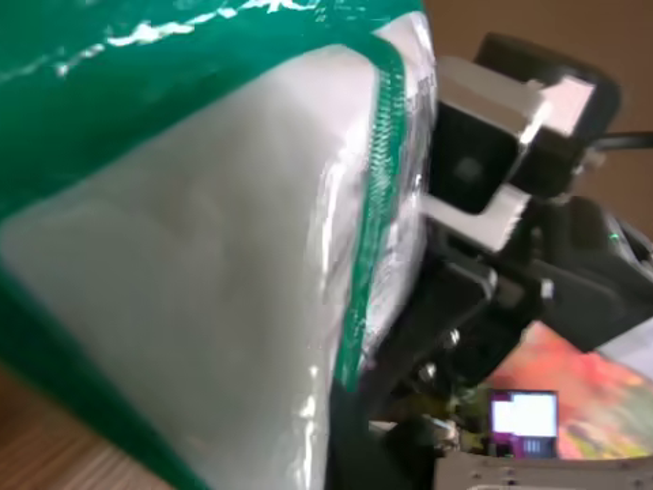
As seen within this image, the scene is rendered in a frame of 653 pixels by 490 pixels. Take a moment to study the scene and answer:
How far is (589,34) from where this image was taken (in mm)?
743

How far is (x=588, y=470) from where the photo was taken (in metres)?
0.37

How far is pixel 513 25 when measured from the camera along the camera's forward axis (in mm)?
769

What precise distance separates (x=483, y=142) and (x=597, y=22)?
0.79 metres

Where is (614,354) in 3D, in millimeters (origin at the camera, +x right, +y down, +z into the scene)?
(154, 59, 243)

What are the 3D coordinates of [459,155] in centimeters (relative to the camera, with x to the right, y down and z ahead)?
(4.2, -2.8, 14.3)

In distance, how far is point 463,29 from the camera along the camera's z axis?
2.594 feet

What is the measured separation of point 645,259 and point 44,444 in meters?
0.32

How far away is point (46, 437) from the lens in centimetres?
21.8

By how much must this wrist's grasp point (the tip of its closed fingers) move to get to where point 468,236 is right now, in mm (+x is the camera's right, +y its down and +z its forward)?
(57, -37, 69)

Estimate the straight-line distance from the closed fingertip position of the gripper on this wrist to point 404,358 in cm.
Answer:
7.1

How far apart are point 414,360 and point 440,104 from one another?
0.09 metres

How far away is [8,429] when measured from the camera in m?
0.20

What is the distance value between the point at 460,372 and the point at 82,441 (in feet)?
0.68

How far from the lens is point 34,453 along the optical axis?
212 millimetres

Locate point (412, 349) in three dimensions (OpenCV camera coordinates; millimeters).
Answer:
(30, 37, 158)

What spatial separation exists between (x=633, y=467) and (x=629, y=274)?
23.8 centimetres

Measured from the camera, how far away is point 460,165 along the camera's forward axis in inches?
5.68

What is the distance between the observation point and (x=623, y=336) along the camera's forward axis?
0.780ft

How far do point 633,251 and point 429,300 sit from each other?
0.14 meters
